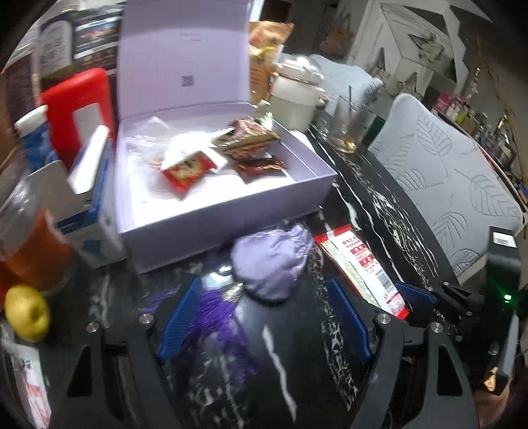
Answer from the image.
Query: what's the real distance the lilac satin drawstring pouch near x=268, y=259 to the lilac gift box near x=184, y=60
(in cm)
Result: 31.4 centimeters.
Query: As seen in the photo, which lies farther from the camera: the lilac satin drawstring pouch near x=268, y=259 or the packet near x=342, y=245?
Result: The packet.
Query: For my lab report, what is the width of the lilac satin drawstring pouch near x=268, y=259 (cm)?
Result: 6.4 centimeters.
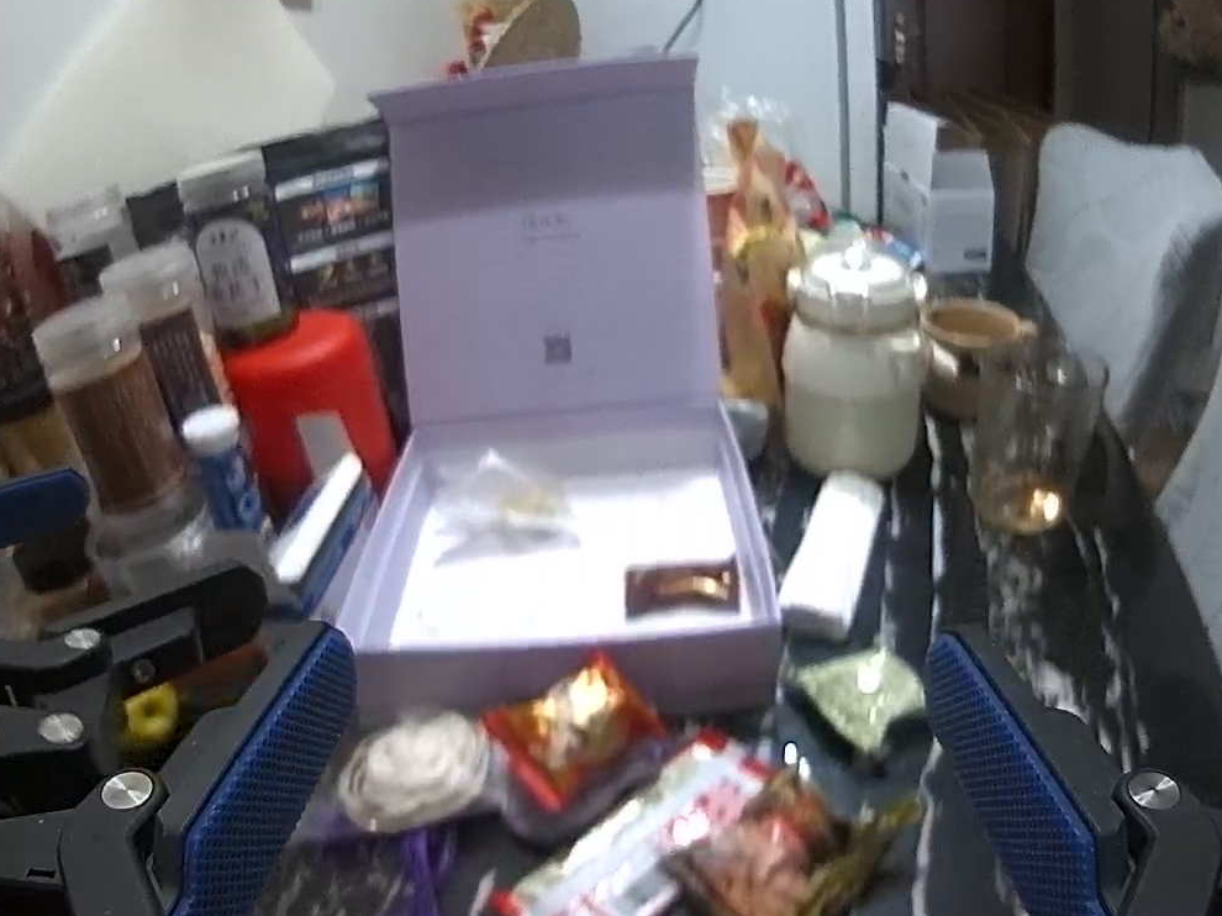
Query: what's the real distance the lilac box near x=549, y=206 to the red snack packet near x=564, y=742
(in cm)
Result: 35.9 centimeters.
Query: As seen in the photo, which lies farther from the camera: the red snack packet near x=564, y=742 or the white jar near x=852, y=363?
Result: The white jar.
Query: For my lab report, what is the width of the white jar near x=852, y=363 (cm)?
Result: 9.3 centimeters.
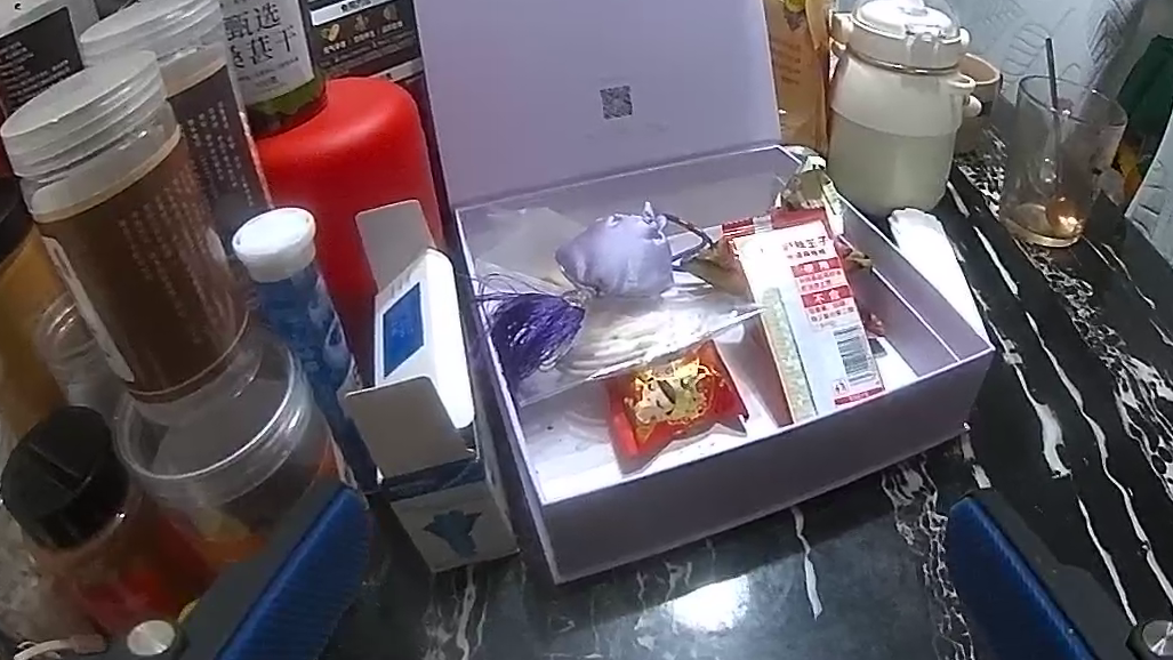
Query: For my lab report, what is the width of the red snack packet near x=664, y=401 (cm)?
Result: 3.7 centimeters.
